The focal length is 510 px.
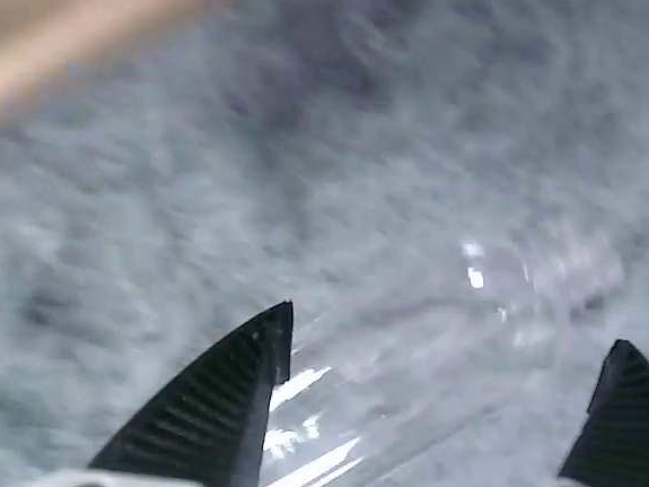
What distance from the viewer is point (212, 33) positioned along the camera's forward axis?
0.369ft

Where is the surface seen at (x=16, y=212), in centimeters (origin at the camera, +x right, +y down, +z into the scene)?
(-7.8, -0.8, 13.3)

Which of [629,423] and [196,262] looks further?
[196,262]

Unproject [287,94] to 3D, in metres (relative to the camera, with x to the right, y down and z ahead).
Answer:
(-0.009, -0.034, 0.118)

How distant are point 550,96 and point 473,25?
25 millimetres

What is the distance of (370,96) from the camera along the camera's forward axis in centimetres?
11.8

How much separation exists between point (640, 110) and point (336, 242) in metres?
0.080

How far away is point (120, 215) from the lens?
5.22 inches

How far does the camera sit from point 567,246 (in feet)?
0.443

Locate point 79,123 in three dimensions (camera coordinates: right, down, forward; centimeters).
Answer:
(-5.7, -2.8, 12.2)

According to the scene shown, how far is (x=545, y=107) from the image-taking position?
118 mm

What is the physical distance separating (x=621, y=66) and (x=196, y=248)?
112 millimetres

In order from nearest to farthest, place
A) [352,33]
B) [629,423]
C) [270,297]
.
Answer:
[629,423], [352,33], [270,297]

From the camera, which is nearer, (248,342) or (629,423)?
(629,423)

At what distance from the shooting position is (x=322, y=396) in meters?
0.159

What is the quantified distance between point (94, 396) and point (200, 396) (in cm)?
7.9

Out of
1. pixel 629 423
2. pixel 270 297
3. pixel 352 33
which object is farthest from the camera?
pixel 270 297

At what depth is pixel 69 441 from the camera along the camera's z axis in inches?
6.64

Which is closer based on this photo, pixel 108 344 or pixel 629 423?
pixel 629 423

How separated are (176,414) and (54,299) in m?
0.071

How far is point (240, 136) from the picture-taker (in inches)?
4.83

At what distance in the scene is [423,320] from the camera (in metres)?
0.146

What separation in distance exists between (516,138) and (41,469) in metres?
0.181
